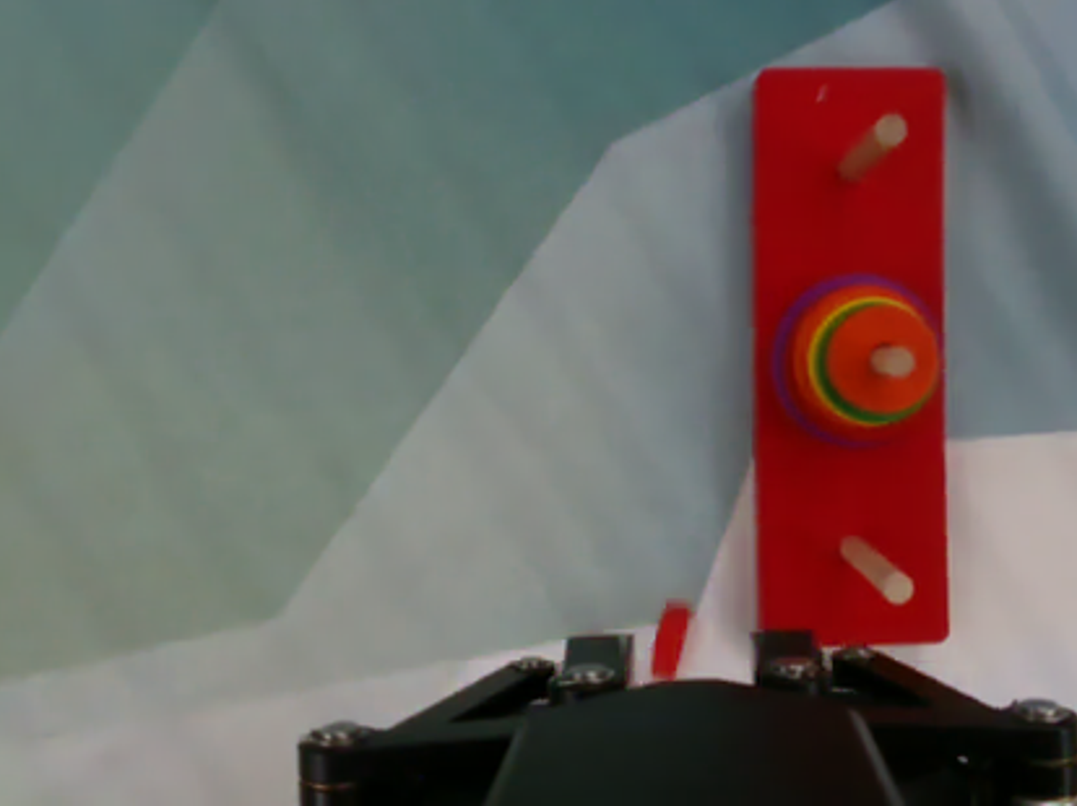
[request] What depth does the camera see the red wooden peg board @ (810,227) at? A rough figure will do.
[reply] 36 cm
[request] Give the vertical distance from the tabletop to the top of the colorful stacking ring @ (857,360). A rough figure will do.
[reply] 6 cm
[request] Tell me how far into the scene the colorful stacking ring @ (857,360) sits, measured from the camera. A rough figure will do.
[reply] 32 cm
